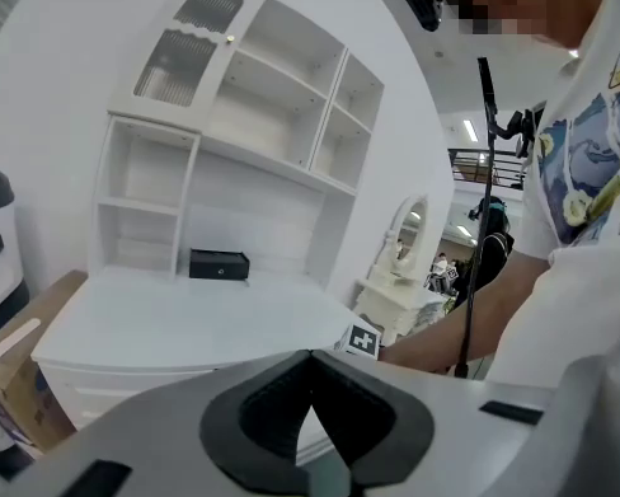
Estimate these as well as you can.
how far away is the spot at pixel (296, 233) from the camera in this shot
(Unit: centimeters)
104.1 cm

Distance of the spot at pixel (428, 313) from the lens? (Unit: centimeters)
136.3 cm

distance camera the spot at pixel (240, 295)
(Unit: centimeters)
66.3 cm

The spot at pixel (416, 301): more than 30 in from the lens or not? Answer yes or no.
yes

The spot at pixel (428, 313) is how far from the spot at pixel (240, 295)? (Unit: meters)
1.453 m

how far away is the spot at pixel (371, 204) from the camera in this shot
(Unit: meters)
1.277 m

